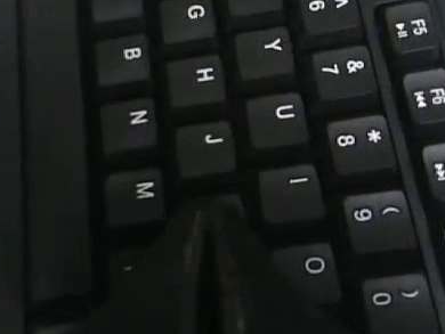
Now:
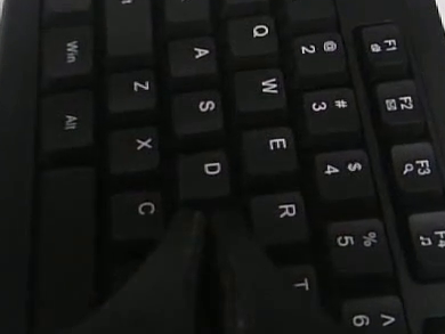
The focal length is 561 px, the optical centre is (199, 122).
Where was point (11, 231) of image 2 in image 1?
out of view
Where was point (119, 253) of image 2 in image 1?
out of view
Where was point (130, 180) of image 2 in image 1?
out of view
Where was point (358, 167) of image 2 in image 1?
out of view
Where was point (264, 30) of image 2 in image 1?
out of view
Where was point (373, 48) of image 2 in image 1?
out of view
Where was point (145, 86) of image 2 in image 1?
out of view
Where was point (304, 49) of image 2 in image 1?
out of view
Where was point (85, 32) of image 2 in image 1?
out of view
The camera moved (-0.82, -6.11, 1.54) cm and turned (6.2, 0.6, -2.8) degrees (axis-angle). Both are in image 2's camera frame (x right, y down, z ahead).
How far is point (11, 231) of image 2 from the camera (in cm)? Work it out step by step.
Same point in image 1: out of view, so can't triangulate
Depth: about 15.6 cm
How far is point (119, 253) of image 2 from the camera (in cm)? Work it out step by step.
Same point in image 1: out of view, so can't triangulate
Depth: about 14.9 cm
